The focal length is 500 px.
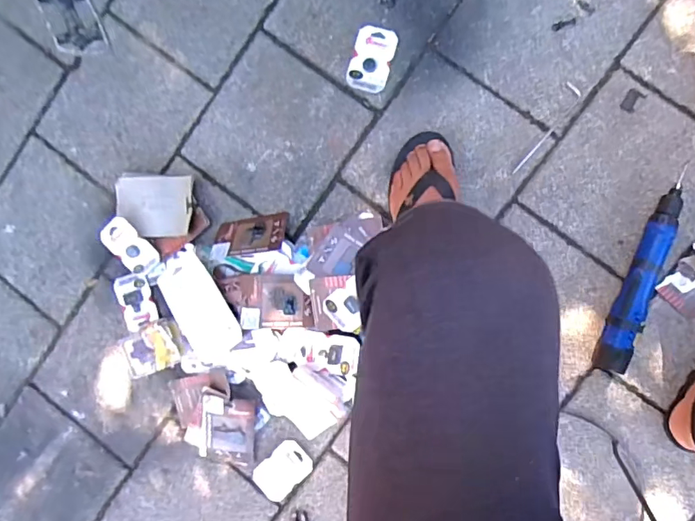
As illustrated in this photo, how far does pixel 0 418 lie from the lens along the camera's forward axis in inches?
37.63

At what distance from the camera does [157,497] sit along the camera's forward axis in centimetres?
89.4

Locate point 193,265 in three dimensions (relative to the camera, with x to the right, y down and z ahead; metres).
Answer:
(-0.241, 0.008, 0.829)

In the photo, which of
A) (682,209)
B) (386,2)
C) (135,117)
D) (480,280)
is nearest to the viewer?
(480,280)

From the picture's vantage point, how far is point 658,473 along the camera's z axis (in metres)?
0.704

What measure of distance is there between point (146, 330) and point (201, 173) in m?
0.272

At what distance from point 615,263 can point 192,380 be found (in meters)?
0.702

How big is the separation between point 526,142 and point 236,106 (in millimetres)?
474

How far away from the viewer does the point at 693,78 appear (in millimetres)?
668

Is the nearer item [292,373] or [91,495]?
[292,373]

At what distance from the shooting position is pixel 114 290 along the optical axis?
89.8 cm

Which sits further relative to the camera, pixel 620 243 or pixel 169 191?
pixel 169 191

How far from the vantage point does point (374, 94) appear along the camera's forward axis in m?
0.782

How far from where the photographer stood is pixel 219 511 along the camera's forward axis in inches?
34.28

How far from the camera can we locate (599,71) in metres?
0.703

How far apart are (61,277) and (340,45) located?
0.628 meters

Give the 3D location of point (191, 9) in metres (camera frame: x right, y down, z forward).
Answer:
(-0.254, -0.418, 0.859)

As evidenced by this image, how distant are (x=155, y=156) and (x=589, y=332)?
0.766 metres

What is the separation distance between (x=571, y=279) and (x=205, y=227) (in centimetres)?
59.1

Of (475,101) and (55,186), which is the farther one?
(55,186)

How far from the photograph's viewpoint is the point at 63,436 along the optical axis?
0.934 metres

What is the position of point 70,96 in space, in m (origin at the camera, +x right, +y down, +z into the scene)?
(-0.476, -0.288, 0.927)

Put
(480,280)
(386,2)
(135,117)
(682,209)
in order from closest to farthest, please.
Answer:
(480,280) < (682,209) < (386,2) < (135,117)
